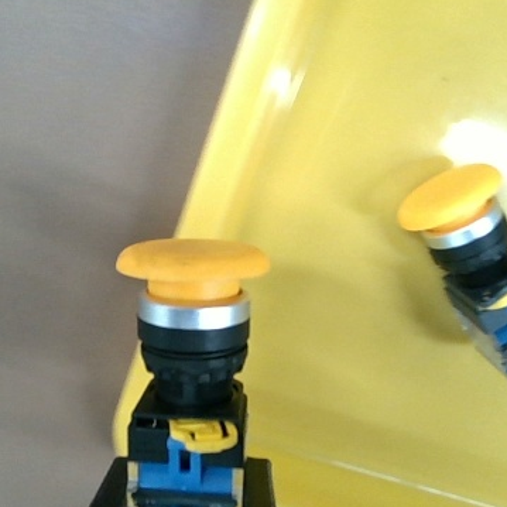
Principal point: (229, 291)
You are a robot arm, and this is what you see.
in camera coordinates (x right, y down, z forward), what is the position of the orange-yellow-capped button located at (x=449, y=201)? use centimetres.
(7.9, -3.2, 19.4)
